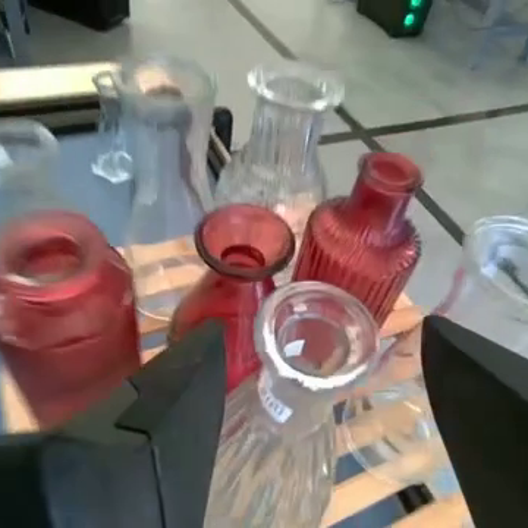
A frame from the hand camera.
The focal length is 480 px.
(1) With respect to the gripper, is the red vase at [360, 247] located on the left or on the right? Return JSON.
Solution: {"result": "right"}
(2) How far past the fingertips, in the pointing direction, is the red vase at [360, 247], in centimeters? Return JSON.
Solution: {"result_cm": 11.6}
